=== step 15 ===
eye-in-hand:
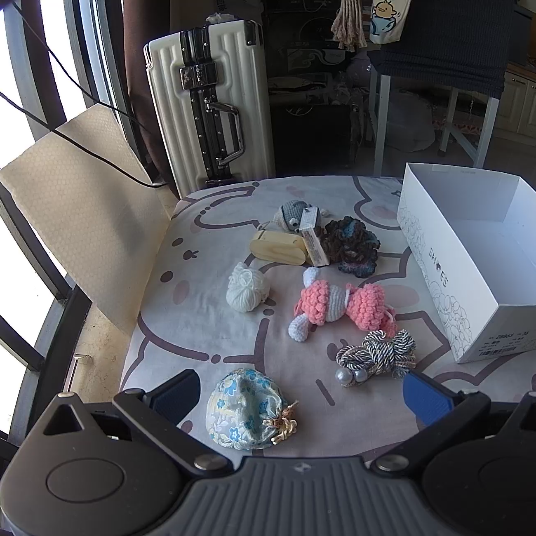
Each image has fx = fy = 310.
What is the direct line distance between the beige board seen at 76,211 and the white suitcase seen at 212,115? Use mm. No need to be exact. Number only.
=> 342
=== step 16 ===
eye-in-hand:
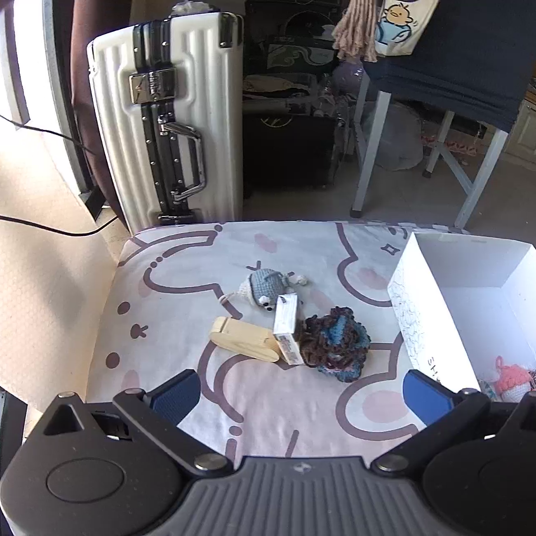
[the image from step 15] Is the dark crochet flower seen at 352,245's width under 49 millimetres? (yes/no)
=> no
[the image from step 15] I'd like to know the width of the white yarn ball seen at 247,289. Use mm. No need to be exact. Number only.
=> 55
